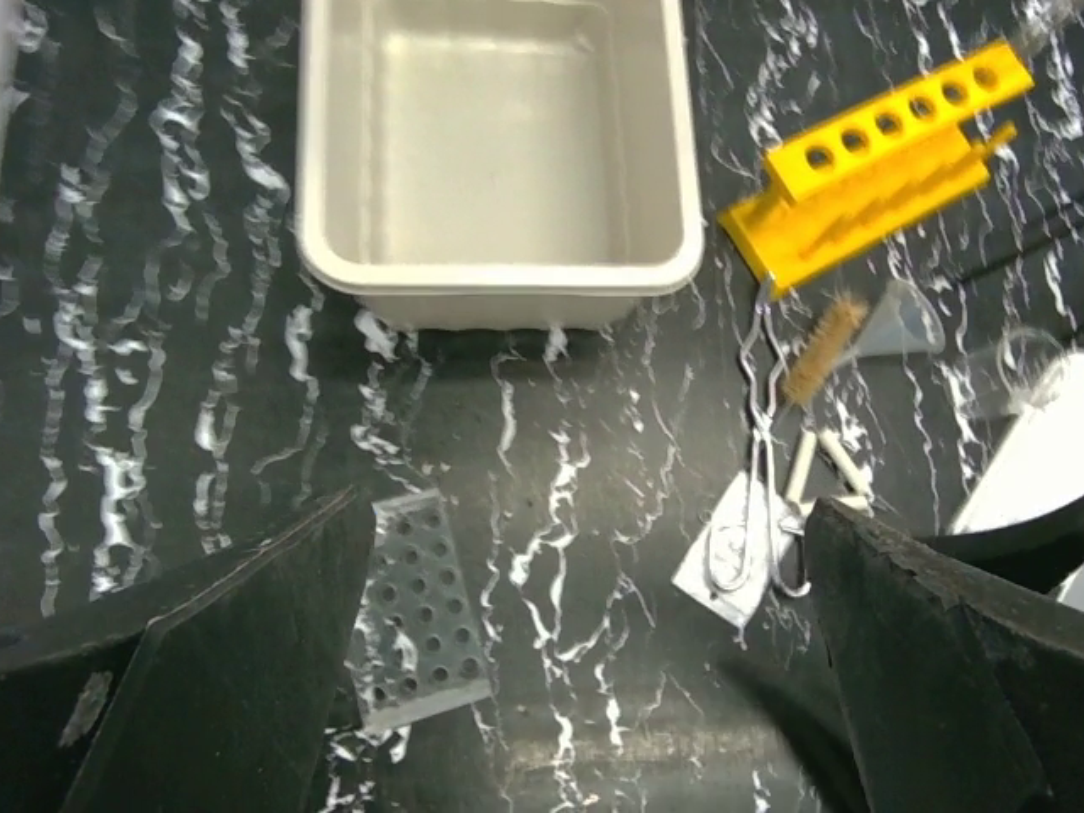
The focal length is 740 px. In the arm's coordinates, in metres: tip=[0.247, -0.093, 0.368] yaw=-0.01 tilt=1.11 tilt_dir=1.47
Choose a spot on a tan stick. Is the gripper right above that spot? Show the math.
Tan stick: at (825, 348)
Where the gripper would land: (495, 559)
Error right in the image ≈ 0.236 m
Error up in the image ≈ 0.155 m
Image right, in the arm's axes = (cos(yaw), sin(yaw)) = (cos(-0.01), sin(-0.01)) = (1.000, -0.010)
Image up, in the arm's axes = (-sin(yaw), cos(yaw)) = (0.010, 1.000)
Move = error right * image right + error up * image up = 0.236 * (1.000, -0.010) + 0.155 * (0.010, 1.000) = (0.238, 0.153) m
Target = tip + move = (0.247, -0.093) + (0.238, 0.153) = (0.485, 0.060) m
Length of the move = sqrt(0.238^2 + 0.153^2) = 0.283 m
Lined up (within 0.02 m)? 0.283 >= 0.02, so no
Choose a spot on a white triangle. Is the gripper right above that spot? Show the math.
White triangle: at (829, 466)
Where the gripper would land: (495, 559)
Error right in the image ≈ 0.243 m
Error up in the image ≈ 0.070 m
Image right, in the arm's axes = (cos(yaw), sin(yaw)) = (cos(-0.01), sin(-0.01)) = (1.000, -0.010)
Image up, in the arm's axes = (-sin(yaw), cos(yaw)) = (0.010, 1.000)
Move = error right * image right + error up * image up = 0.243 * (1.000, -0.010) + 0.070 * (0.010, 1.000) = (0.244, 0.068) m
Target = tip + move = (0.247, -0.093) + (0.244, 0.068) = (0.491, -0.025) m
Length of the move = sqrt(0.244^2 + 0.068^2) = 0.253 m
Lined up (within 0.02 m)? 0.253 >= 0.02, so no
